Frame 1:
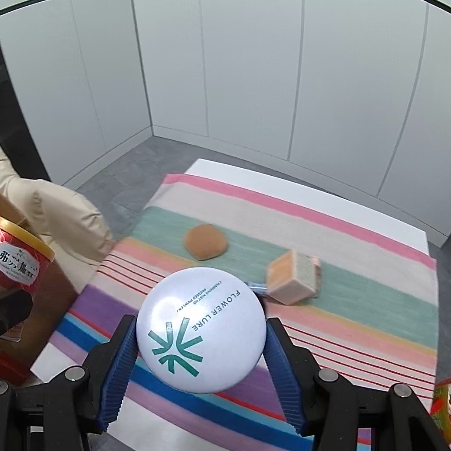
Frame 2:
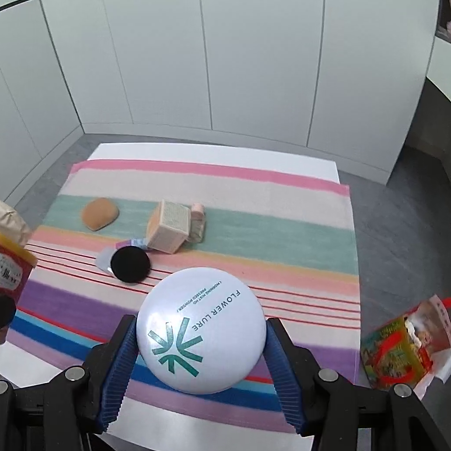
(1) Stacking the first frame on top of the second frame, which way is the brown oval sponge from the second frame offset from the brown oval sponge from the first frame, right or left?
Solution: Left.
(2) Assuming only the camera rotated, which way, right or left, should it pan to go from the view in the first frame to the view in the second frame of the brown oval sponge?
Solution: Right.
